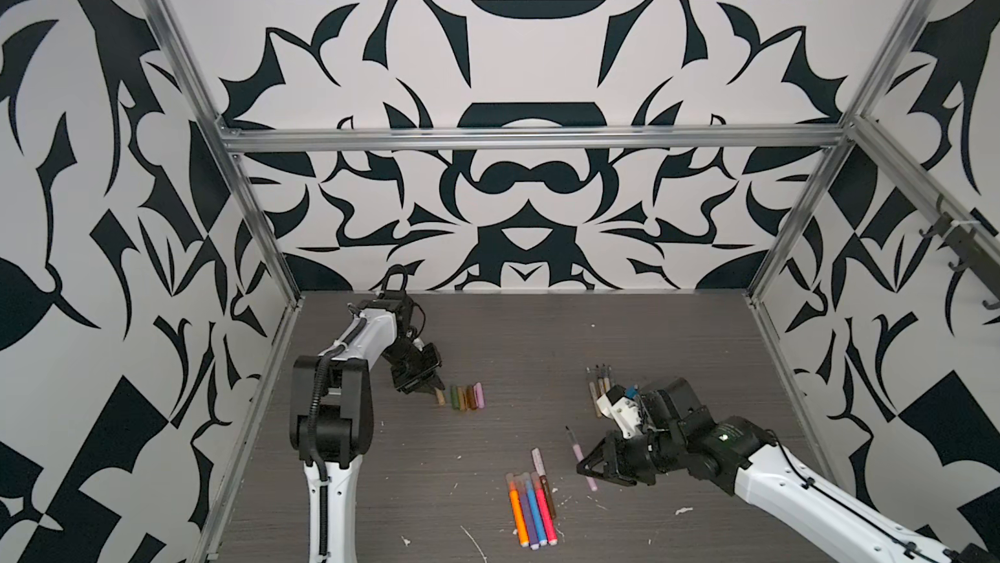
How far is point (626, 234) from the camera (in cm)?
114.8
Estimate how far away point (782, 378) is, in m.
1.11
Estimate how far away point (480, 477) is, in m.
0.93
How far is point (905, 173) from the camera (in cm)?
78.9
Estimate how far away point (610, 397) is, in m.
0.76
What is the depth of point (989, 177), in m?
0.70
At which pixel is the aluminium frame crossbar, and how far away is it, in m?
(442, 138), 0.972 m
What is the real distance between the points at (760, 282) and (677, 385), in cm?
76.4
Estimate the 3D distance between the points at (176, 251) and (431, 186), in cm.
49.2
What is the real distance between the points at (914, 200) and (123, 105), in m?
1.22
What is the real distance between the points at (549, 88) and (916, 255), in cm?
67.9
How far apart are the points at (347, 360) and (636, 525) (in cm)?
58.2
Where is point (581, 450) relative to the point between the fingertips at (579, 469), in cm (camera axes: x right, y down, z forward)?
0.5, -2.8, 1.4
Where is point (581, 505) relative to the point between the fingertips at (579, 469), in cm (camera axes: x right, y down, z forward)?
2.2, 9.7, 12.3
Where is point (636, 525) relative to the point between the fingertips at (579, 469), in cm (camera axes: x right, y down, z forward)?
11.5, 12.5, 9.7
